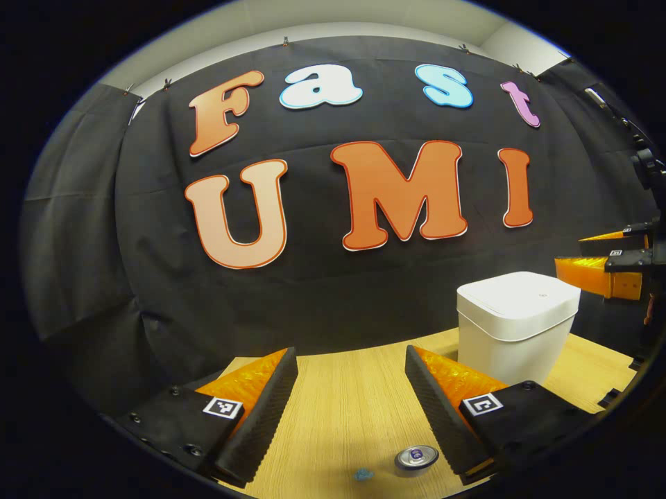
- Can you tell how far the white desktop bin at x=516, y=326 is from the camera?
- 212 millimetres
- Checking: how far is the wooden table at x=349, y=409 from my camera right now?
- 372 millimetres
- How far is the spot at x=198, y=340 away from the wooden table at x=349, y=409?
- 530 millimetres
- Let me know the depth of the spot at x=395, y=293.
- 581 millimetres
